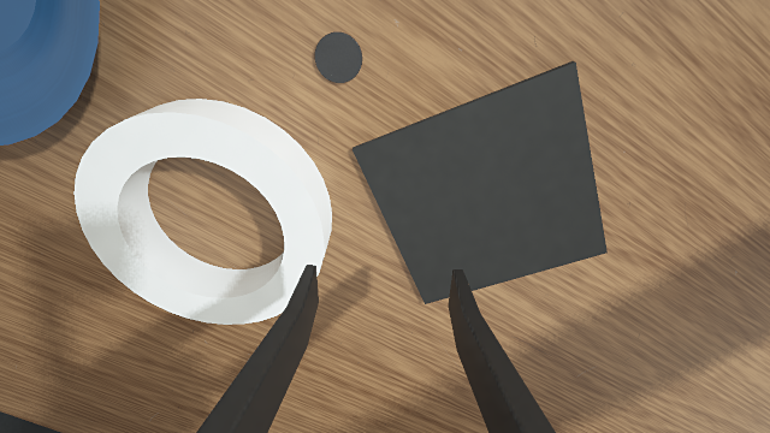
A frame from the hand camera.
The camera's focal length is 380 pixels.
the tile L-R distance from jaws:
50 mm to the right.
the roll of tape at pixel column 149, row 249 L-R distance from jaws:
119 mm to the left.
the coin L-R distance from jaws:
19 mm to the left.
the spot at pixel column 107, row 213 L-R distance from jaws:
125 mm to the left.
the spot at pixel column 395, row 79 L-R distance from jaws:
4 mm to the right.
